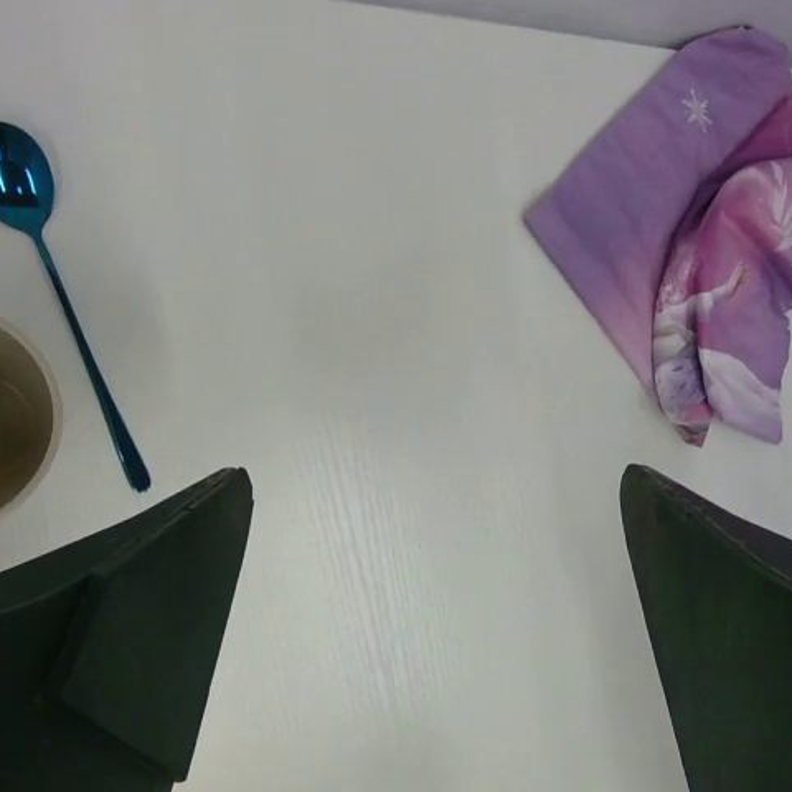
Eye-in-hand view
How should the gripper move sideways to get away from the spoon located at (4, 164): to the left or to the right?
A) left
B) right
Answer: B
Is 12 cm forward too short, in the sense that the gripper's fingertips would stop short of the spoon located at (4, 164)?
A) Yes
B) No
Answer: A
